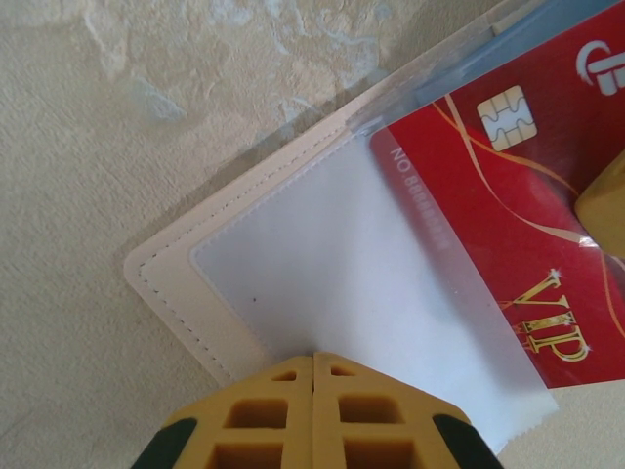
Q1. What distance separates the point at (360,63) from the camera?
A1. 88 millimeters.

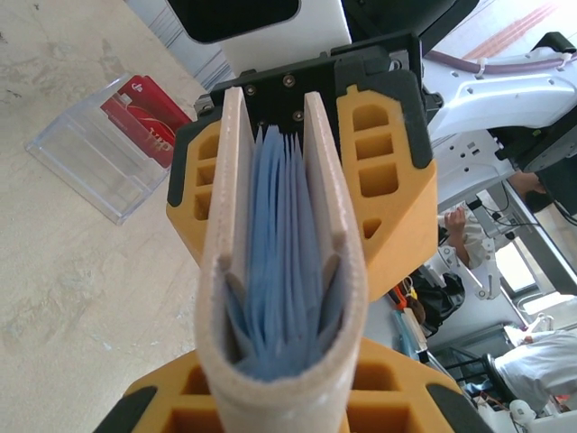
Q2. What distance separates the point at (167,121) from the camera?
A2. 389 millimeters.

